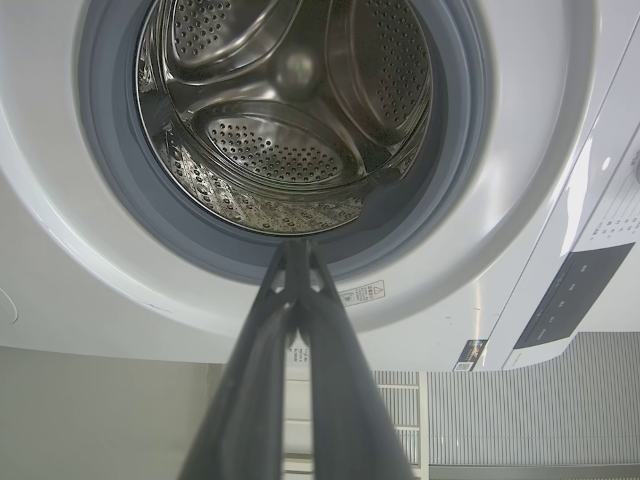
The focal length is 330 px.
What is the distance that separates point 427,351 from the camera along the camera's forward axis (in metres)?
0.42

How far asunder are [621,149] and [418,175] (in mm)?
167

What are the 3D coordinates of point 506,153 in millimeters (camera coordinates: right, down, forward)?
(162, -76, 293)

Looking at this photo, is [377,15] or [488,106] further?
[377,15]

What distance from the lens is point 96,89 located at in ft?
0.86

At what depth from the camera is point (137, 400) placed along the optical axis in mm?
954

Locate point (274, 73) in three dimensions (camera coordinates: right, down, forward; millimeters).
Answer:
(-87, -314, 609)

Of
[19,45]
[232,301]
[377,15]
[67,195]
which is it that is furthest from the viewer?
[377,15]

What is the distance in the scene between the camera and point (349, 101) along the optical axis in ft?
2.06

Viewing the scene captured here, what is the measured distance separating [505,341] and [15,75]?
1.889ft

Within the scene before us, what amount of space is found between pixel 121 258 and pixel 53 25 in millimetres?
231

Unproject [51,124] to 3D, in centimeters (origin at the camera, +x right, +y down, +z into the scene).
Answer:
(-24.3, -10.5, 27.7)

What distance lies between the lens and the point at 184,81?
24.19 inches

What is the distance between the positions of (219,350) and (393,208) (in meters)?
0.28

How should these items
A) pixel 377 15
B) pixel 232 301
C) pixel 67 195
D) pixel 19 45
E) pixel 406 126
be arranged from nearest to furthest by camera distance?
pixel 19 45
pixel 67 195
pixel 232 301
pixel 377 15
pixel 406 126

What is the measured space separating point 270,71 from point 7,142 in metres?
0.45

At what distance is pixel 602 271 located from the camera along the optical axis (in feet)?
1.21

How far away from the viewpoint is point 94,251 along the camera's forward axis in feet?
1.16

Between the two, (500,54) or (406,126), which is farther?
(406,126)

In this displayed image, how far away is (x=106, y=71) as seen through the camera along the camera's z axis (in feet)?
0.84

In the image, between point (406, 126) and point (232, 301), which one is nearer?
point (232, 301)

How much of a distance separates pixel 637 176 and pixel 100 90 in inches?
18.66

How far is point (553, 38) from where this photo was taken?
0.788 feet
